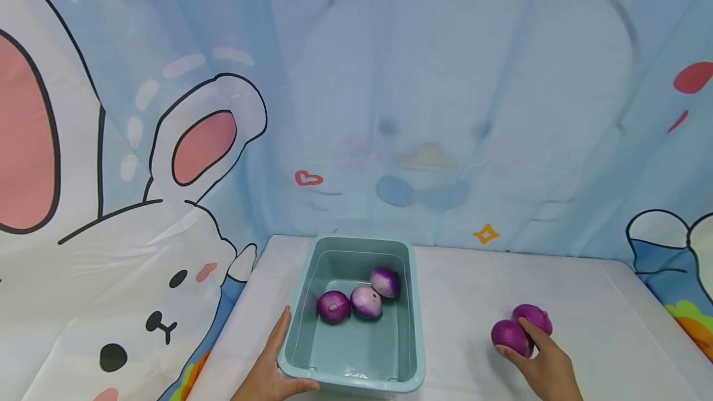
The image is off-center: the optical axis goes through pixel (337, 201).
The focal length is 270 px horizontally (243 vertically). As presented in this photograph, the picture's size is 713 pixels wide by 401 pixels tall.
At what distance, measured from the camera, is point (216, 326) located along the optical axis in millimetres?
618

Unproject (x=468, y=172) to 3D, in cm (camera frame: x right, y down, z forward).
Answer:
(28.0, -6.8, 58.6)

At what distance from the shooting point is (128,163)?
1.261ft

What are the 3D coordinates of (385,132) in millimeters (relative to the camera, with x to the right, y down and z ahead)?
(101, -159, 571)

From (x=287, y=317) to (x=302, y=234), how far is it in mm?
443

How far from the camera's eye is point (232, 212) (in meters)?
0.637

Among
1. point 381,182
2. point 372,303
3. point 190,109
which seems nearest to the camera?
point 190,109

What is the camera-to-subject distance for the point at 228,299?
676mm

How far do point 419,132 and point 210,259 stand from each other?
52.4cm

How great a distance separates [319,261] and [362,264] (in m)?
0.118

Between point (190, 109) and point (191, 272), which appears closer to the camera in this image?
point (190, 109)

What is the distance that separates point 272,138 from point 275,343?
1.450ft

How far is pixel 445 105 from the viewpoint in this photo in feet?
1.593

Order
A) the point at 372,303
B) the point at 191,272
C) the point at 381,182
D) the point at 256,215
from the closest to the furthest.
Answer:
the point at 191,272
the point at 372,303
the point at 381,182
the point at 256,215

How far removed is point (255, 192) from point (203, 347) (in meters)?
0.402

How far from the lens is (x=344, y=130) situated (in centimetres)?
57.3

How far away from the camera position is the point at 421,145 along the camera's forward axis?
0.567m

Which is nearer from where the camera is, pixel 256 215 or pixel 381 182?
pixel 381 182

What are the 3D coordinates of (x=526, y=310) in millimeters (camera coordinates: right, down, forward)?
(408, 263, 592)

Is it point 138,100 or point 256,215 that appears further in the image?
point 256,215

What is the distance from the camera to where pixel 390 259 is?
0.690 meters

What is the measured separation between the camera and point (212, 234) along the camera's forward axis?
1.873 feet

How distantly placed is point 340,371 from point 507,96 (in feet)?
2.140
